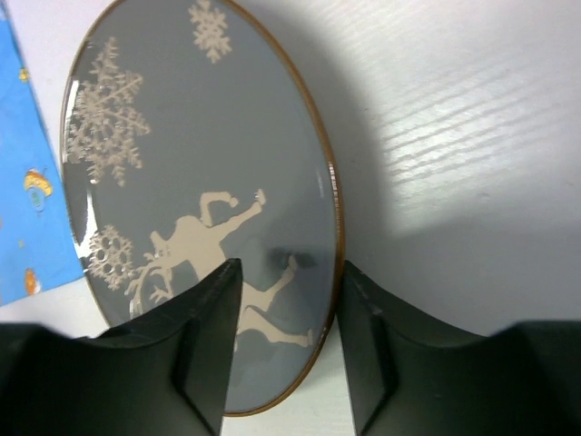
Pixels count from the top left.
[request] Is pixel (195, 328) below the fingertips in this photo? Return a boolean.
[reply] True
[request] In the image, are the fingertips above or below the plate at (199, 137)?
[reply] Below
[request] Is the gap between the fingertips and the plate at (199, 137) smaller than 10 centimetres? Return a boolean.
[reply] True
